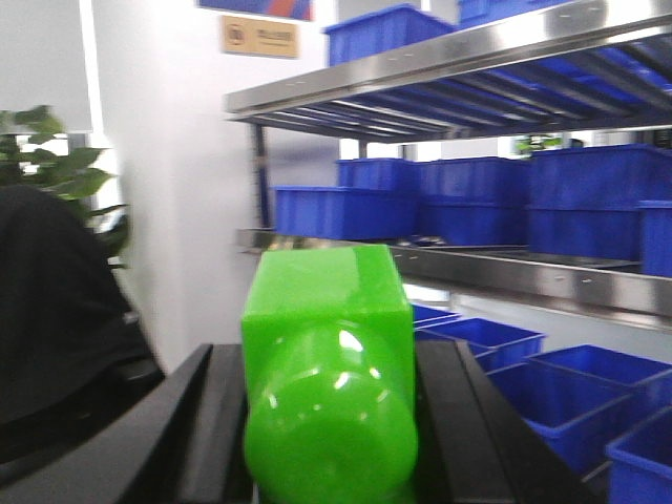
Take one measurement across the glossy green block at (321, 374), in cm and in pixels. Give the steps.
Actual span: about 3.0 cm
Edges: (244, 376), (415, 373)
Span in the image = sqrt((415 - 244)^2 + (376 - 373)^2) = 171 px
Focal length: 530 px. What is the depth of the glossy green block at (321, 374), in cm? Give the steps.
Distance = focal length * actual span / span in the image = 530 * 3.0 / 171 = 9.3 cm
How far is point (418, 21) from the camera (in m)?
1.506
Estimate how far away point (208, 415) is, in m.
0.094
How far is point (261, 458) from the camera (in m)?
0.084
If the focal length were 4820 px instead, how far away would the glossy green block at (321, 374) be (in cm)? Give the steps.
Distance = focal length * actual span / span in the image = 4820 * 3.0 / 171 = 84.6 cm
